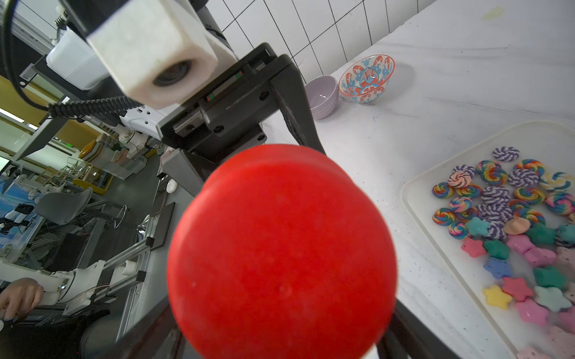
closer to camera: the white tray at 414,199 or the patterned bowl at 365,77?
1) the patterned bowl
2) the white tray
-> 2
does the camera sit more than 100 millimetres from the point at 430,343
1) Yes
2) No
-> 2
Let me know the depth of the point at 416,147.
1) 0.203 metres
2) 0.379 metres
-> 2
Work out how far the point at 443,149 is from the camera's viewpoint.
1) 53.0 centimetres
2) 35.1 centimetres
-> 2
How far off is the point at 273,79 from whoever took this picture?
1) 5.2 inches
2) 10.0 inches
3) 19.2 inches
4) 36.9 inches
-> 1
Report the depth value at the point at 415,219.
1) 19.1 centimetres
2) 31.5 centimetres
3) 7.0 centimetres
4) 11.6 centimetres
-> 2
